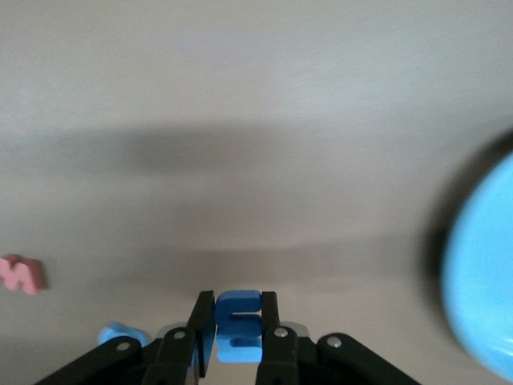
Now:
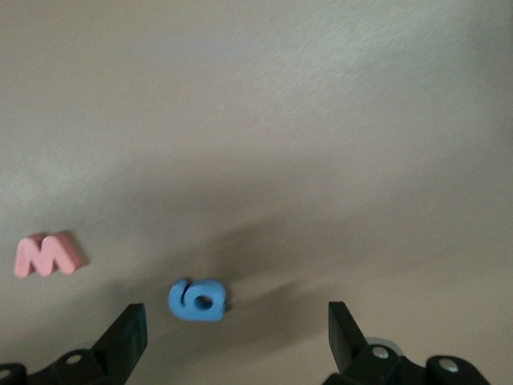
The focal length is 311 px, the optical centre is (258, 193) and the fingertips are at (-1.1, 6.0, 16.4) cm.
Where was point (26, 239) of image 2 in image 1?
[2, 259]
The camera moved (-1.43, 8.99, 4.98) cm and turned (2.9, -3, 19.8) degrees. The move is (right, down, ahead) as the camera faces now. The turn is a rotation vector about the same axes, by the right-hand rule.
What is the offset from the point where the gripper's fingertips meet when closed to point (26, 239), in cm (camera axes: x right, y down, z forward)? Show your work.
In image 1: (2, 259)
Lens distortion: small
Without the rotation = (2, 259) rotated by (-2.9, 3, -19.8) degrees = (62, 351)
Shift in y = 351 - 239 = 112 px
Pixels from centre = 351 - 193 = 158 px
Depth = (focal length * move down - pixels from centre * move ahead) / shift = (311 * 8.99 - 158 * 4.98) / 112 = (2795.89 - 786.84) / 112 = 2009.05 / 112 = 17.9 cm
Right of the camera: about -13.5 cm
Down from the camera: about 2.7 cm
Offset = (right, down, depth) - fingertips = (-13.5, 2.7, 17.9) - (-1.1, 6.0, 16.4) = (-12.4, -3.3, 1.5) cm
Between the fingers? no
